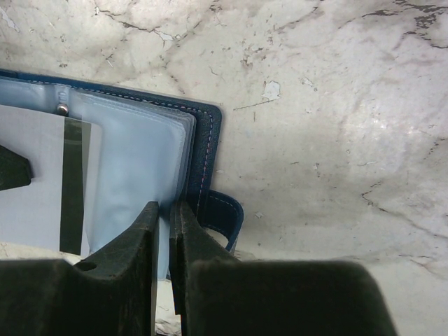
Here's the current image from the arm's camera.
Along the approach axis only, how far from the fingertips to the open holder at <206, 155>? I need it in inches. -> Something like 0.5 inches.
Tell me the sideways offset of the open holder at <206, 155> relative to the end effector. I need it in inches. -> Approximately 0.7 inches right.
